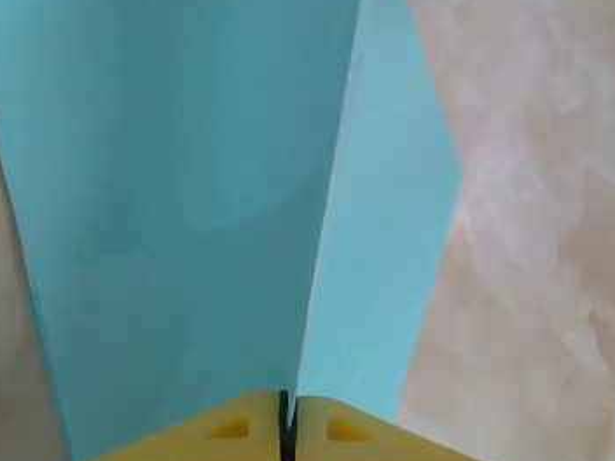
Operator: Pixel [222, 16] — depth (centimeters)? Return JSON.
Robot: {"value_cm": 13.4}
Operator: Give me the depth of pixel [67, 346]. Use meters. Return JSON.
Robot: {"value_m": 0.108}
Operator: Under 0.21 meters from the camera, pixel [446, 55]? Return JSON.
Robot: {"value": true}
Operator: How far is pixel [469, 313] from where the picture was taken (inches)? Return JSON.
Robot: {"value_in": 5.9}
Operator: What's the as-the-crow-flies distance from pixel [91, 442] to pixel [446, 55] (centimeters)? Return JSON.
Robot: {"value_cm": 11.4}
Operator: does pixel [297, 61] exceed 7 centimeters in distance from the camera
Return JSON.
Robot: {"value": true}
